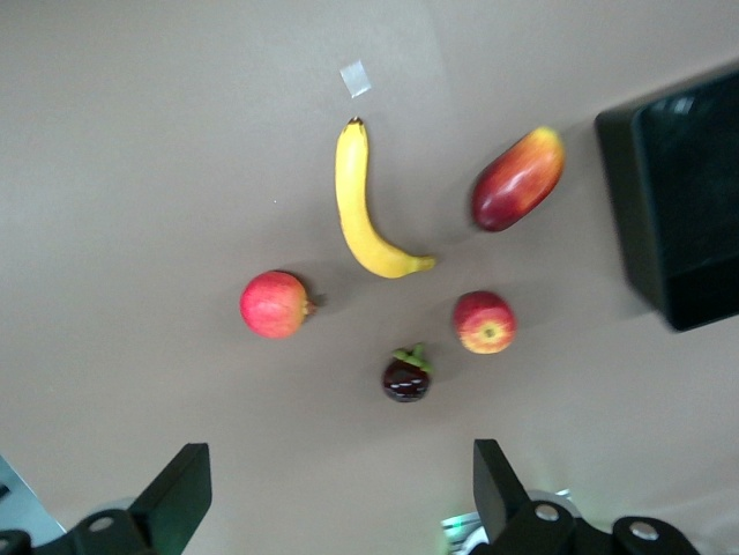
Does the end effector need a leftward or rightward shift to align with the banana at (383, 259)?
Right
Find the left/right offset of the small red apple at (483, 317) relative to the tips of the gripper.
Right: 13.3 cm
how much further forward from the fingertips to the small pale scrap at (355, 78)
~33.4 cm
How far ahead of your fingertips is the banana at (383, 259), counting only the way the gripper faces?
~35.9 cm
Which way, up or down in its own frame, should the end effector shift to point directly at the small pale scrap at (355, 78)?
Up
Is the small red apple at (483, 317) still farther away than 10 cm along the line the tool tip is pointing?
Yes
